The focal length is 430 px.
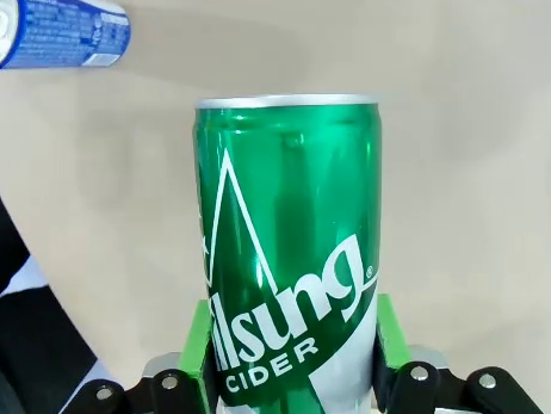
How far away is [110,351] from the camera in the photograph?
390mm

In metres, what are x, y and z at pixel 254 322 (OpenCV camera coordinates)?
(-0.005, 0.029, 0.108)

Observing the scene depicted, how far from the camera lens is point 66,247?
1.198 ft

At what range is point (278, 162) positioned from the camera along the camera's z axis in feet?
0.317

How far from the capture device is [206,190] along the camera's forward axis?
0.107m

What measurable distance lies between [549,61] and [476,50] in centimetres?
5.8

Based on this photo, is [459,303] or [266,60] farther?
[459,303]

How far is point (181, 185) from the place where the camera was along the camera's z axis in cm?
32.9

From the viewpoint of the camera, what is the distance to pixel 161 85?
30.9cm

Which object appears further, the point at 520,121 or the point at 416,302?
the point at 416,302

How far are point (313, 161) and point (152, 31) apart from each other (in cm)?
25.7

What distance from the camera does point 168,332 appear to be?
0.370 m

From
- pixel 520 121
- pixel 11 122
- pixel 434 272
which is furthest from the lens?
pixel 11 122

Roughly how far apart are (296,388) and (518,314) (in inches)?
11.11

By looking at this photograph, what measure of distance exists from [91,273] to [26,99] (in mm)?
167

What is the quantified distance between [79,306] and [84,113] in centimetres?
18.2

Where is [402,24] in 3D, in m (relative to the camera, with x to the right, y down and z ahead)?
(0.086, -0.125, 0.269)

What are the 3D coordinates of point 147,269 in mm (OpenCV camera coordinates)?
(-109, 53, 355)

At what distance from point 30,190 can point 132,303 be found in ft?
0.465

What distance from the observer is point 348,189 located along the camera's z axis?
0.102 m

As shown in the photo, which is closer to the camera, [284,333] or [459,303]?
[284,333]

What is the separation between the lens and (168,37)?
298mm

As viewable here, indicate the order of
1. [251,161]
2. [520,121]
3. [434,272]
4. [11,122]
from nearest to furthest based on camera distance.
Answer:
1. [251,161]
2. [520,121]
3. [434,272]
4. [11,122]
